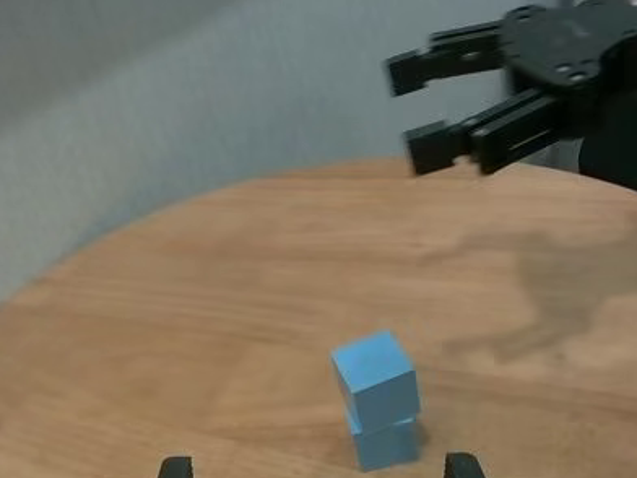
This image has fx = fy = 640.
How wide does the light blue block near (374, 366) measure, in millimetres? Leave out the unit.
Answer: 33
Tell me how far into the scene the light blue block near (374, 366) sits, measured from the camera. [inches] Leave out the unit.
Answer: 11.3
